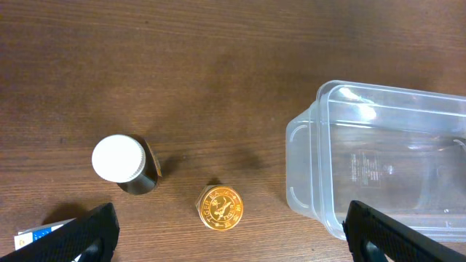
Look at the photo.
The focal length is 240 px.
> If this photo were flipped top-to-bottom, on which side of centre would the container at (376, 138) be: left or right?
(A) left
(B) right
(B) right
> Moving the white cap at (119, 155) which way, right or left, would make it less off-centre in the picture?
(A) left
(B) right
(B) right
